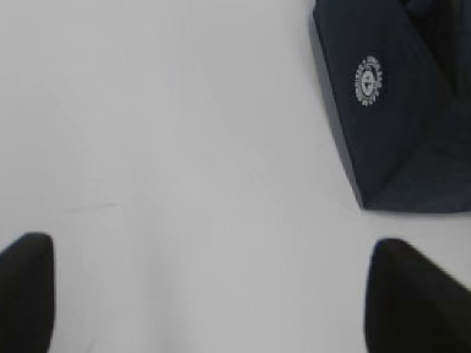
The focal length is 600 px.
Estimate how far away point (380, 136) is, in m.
0.396
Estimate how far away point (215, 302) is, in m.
0.372
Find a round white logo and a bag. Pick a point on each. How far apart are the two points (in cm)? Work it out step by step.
Round white logo: at (369, 71), depth ≈ 41.4 cm
Bag: at (454, 6), depth ≈ 32.5 cm
Gap across the image ≈ 3.6 cm
Depth gap = 41.4 - 32.5 = 8.9 cm
Total distance = √(gap across the image² + depth gap²) = √(3.6² + 8.9²) = 9.6 cm
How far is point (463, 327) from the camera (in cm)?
8.5
